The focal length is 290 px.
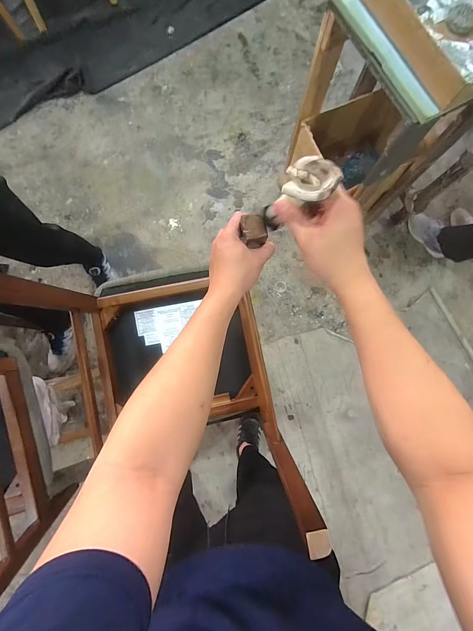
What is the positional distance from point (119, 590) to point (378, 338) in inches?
13.02

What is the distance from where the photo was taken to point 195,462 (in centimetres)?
133.6

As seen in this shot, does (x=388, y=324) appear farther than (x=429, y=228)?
No

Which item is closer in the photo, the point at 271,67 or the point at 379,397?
the point at 379,397

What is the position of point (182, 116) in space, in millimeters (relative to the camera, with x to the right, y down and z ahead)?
(-294, -1082, 1602)

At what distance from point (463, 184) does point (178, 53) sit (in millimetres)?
1719

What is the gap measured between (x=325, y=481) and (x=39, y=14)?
9.429 ft

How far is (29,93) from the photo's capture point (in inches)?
64.53

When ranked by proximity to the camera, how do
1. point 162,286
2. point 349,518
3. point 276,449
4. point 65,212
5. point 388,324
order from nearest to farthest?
point 388,324
point 276,449
point 162,286
point 349,518
point 65,212

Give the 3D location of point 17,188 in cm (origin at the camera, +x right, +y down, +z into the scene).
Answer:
(-111.7, -64.6, 149.9)

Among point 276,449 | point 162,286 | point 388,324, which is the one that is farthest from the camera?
point 162,286

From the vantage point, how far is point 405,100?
0.685 m

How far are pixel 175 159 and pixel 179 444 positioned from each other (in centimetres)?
160.3

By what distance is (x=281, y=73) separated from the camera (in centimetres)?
161.8

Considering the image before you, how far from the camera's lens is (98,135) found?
1.594m

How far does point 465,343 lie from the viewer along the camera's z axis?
142.7 centimetres

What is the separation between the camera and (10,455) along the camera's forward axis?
29.88 inches

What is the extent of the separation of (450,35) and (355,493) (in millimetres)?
1580

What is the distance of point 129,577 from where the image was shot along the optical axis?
0.674 ft

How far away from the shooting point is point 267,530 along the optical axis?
0.640m

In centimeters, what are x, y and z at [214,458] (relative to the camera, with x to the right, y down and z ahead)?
(-10.1, 65.0, 133.7)

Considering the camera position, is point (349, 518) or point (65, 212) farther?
point (65, 212)

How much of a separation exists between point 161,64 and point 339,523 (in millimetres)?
2546
